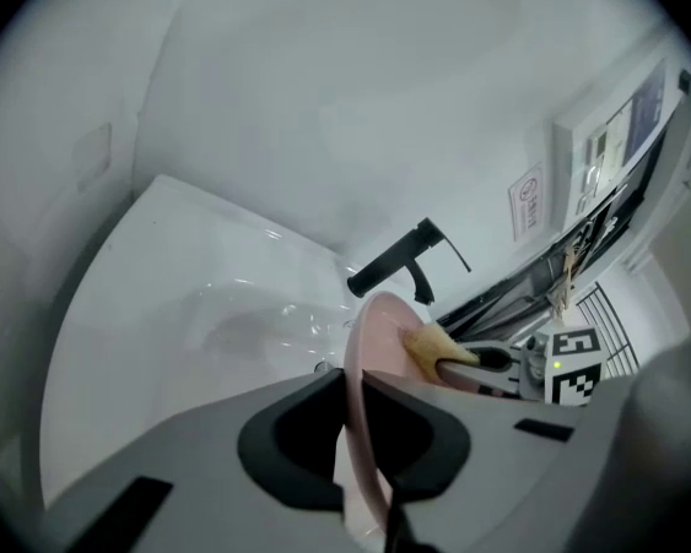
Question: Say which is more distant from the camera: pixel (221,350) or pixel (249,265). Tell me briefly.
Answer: Pixel (249,265) is deeper.

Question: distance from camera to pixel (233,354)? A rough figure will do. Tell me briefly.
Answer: 19 cm.

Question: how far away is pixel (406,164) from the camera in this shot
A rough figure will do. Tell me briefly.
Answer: Around 26 cm.

